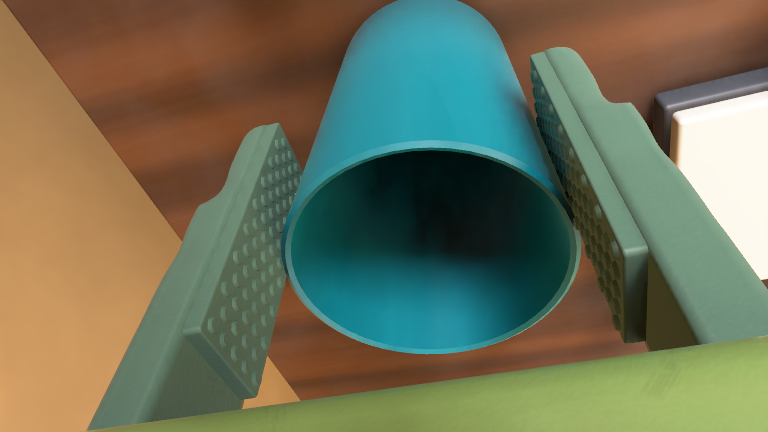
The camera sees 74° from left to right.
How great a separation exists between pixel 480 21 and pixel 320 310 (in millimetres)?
106

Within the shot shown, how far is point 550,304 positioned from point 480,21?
0.10 m

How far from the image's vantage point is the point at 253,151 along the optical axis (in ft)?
0.42

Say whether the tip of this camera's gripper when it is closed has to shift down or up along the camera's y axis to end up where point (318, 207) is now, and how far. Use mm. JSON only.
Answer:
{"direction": "down", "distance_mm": 26}

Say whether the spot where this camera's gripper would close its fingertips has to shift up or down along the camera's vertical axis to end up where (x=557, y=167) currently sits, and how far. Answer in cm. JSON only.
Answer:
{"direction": "down", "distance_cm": 1.8}

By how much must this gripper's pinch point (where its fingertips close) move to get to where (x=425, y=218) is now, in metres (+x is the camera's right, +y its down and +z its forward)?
(0.008, 0.030, 0.035)

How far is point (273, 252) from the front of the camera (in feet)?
0.38

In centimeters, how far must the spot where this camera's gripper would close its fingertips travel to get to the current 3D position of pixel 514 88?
2.9

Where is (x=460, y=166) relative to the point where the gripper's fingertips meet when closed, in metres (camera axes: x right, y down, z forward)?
(0.022, 0.010, 0.051)

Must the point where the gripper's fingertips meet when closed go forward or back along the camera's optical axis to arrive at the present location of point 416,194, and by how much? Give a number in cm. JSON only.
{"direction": "forward", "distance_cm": 4.5}

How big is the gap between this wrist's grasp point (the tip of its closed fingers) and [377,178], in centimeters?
4.7

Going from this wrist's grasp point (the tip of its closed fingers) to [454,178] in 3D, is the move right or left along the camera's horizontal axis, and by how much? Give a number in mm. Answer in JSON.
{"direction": "right", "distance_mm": 19}

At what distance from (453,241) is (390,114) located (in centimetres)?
7.0

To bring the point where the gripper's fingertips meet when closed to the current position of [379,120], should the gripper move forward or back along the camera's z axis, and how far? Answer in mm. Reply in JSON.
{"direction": "back", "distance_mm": 36}

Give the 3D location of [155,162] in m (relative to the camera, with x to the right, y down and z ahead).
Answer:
(-0.100, -0.023, 0.224)

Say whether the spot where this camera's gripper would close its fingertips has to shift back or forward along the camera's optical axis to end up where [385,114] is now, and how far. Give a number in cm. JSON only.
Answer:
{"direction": "back", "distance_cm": 3.5}

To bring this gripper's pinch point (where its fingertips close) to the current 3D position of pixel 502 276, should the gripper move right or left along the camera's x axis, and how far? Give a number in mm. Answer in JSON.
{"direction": "right", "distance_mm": 27}

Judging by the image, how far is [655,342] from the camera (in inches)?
3.03

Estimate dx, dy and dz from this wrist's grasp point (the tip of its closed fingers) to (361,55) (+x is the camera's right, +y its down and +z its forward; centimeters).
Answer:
(-1.3, -1.8, 0.5)

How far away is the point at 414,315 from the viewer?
0.482 feet
